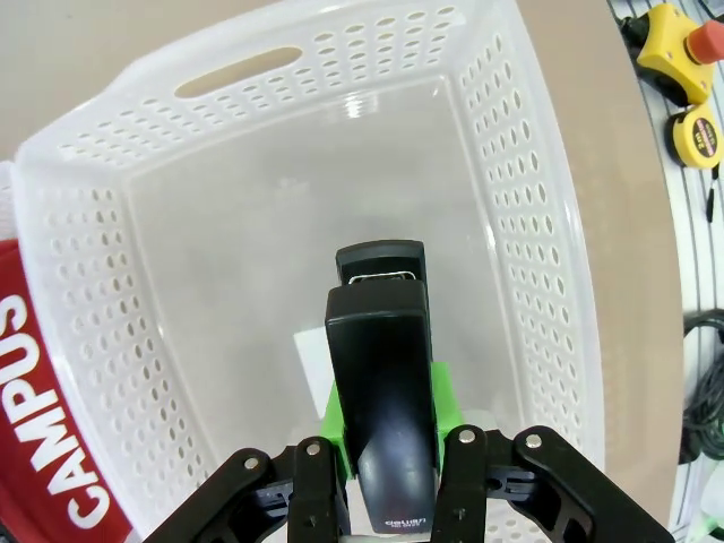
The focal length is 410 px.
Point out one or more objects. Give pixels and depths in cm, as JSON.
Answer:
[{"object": "white label", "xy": [308, 354], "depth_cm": 21.2}, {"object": "stapler", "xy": [381, 408], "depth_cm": 10.9}]

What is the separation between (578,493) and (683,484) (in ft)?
1.776

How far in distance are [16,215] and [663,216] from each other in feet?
1.114

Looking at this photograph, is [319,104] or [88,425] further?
[319,104]

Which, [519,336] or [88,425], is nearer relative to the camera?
[88,425]

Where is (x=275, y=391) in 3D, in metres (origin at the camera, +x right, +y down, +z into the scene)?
(-0.048, 0.063, 0.216)

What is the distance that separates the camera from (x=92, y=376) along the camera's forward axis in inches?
6.04

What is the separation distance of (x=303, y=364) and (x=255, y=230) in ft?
0.245

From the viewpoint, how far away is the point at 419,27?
0.462ft

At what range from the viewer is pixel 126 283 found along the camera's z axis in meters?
0.190

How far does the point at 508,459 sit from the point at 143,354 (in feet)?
0.594

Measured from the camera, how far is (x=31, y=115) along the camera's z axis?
19.5cm

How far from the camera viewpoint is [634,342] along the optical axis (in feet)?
0.692

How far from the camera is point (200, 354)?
21.3 cm

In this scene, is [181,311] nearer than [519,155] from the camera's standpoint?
No

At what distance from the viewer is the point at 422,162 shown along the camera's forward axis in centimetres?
19.7

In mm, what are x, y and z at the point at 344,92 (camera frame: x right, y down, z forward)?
(-9, -91, 187)

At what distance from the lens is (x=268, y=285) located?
207 millimetres
